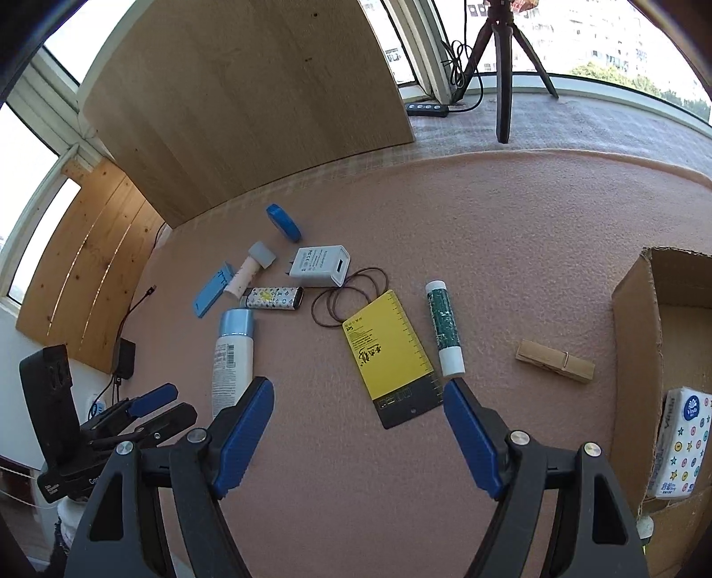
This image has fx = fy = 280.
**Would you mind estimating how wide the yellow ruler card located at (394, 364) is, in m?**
approximately 0.050 metres

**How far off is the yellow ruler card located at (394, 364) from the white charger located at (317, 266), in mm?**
approximately 108 millimetres

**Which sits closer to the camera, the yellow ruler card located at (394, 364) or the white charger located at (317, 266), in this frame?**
the yellow ruler card

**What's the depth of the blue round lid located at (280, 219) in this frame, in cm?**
approximately 26.3 centimetres

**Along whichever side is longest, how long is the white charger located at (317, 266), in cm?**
approximately 5.3 centimetres

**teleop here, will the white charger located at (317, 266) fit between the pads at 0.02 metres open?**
no

